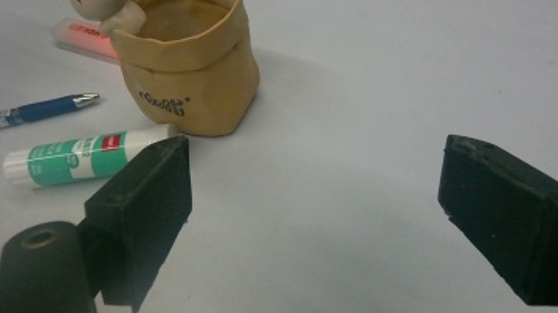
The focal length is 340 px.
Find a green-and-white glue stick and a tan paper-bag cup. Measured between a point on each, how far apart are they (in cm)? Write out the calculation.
Green-and-white glue stick: at (64, 161), depth ≈ 19.0 cm
Tan paper-bag cup: at (185, 61), depth ≈ 16.8 cm
Gap in the image plane ≈ 9.2 cm
Depth gap = 19.0 - 16.8 = 2.2 cm
Total distance = sqrt(gap in the image plane^2 + depth gap^2) = sqrt(9.2^2 + 2.2^2) = 9.5 cm
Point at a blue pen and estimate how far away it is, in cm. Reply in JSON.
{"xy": [39, 110], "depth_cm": 23.9}
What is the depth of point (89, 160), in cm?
19.0
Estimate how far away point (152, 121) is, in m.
0.234
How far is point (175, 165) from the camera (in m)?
0.085
